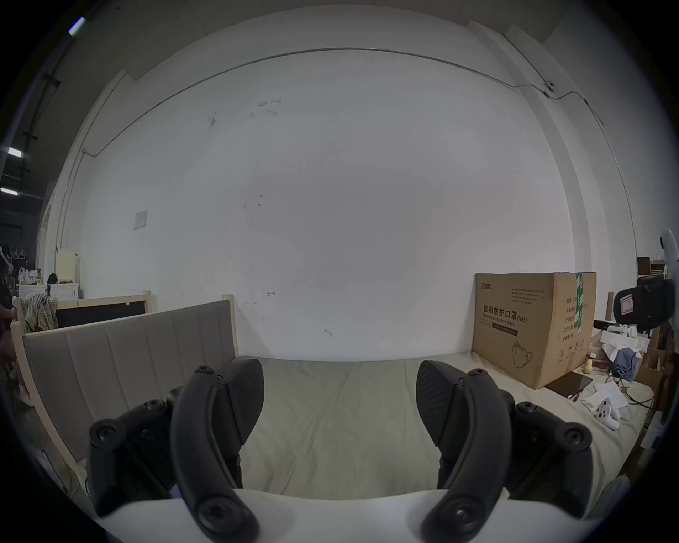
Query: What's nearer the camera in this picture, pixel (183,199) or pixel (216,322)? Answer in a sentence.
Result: Of pixel (216,322) and pixel (183,199), the one nearer the lens is pixel (216,322).
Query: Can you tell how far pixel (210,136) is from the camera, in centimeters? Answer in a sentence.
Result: The depth at pixel (210,136) is 119.3 cm.
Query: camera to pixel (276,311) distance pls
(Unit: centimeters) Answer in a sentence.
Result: In this image, the depth of pixel (276,311) is roughly 113.9 cm.
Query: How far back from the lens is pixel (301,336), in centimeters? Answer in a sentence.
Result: From the viewpoint of this photo, pixel (301,336) is 112.9 cm away.
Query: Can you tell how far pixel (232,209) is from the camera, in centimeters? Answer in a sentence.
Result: The distance between the camera and pixel (232,209) comes out to 116.5 cm.
